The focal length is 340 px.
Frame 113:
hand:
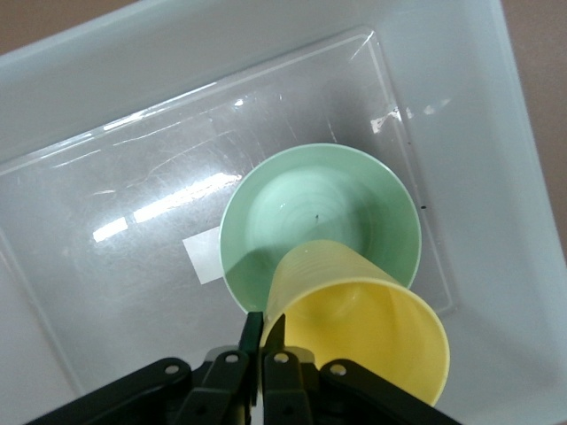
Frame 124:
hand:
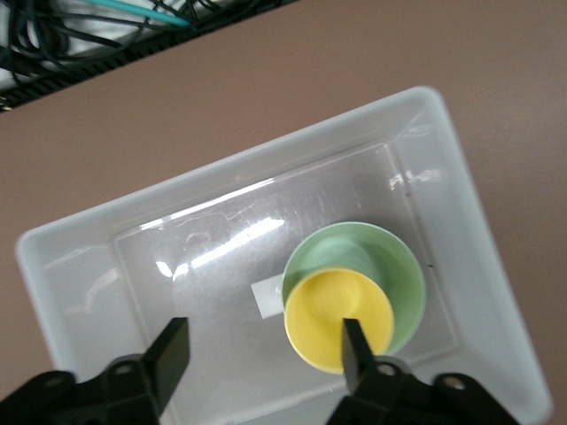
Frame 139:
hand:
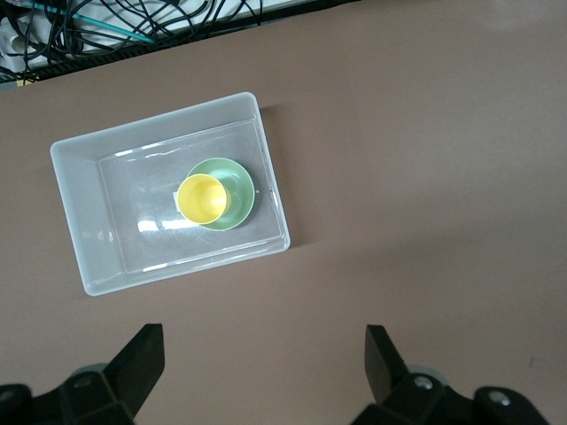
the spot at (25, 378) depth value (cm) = 61.7
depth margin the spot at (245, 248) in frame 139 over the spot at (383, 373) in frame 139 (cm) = 48.2
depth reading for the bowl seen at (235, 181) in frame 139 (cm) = 58.6
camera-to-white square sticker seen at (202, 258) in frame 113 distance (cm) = 24.8
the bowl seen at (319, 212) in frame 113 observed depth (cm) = 24.7
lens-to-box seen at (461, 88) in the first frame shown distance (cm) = 17.1
